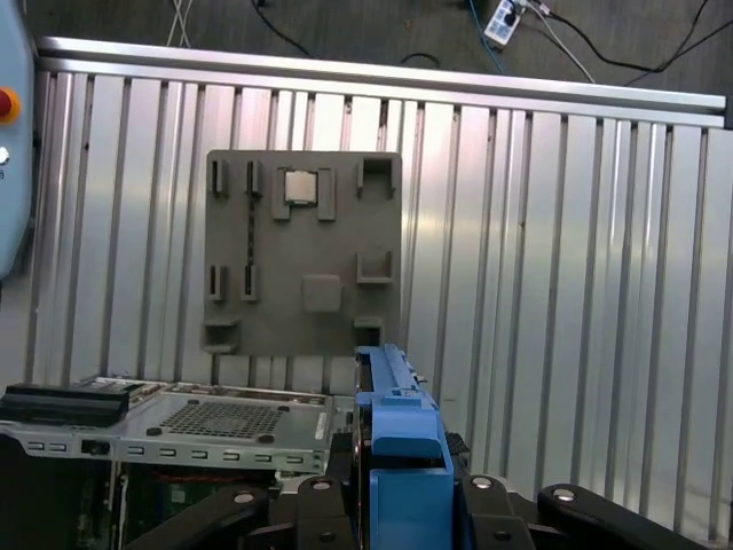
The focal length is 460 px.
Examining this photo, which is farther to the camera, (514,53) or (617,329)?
(514,53)

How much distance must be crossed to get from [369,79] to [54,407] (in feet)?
1.40

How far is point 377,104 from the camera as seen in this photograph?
496 mm

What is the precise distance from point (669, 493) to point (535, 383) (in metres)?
0.20

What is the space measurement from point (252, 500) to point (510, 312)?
0.43 metres

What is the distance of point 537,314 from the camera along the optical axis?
497 millimetres

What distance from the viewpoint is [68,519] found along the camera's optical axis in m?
0.44

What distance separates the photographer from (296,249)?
481 mm

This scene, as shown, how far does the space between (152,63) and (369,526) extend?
0.54 meters

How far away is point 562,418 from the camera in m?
0.50

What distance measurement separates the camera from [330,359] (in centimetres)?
48.9

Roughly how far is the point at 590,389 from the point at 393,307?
0.24 m

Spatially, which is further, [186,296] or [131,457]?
[186,296]

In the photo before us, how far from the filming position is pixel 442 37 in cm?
134.7

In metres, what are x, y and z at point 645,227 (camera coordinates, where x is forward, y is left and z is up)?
(0.502, -0.314, 0.059)

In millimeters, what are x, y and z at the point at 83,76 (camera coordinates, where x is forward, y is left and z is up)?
(488, 305, 221)

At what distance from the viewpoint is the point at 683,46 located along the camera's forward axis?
1.38 m

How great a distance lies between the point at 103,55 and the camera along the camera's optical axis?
490 millimetres

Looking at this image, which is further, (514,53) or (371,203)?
(514,53)

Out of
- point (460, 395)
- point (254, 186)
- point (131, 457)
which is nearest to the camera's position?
point (131, 457)

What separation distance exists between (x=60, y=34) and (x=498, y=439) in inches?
63.62

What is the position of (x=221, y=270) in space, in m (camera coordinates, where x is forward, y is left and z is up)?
(0.465, 0.145, 0.009)

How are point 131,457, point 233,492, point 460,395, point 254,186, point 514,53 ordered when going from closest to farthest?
point 233,492
point 131,457
point 254,186
point 460,395
point 514,53
